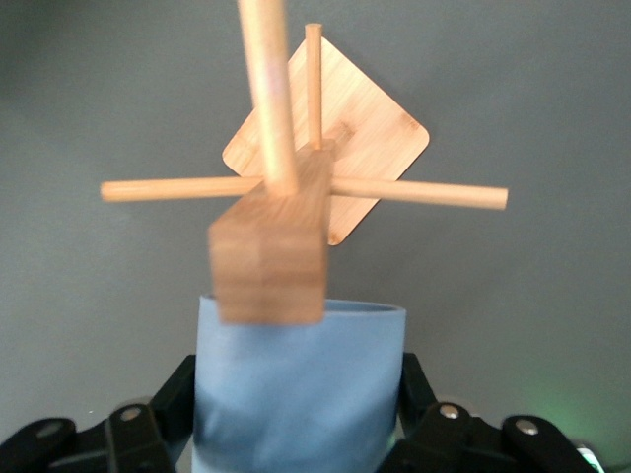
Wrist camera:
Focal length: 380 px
(1) Let me know the depth of point <558, 350>.
Solution: 47.0 cm
(2) How far would I have to move to get from the cup at <300, 378> to point <149, 458> in a straight line?
Solution: 4.2 cm
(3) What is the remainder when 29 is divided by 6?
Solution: The remainder is five
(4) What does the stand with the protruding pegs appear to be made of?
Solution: The stand appears to be made of wood.
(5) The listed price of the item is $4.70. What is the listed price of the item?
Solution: The listed price of the item is $4.70.
(6) Which one is more distant from the lens: the cup at <300, 378> or point <240, 105>?
Solution: point <240, 105>
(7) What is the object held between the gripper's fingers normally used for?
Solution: Holding drinks
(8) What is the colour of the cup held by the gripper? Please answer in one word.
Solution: Blue
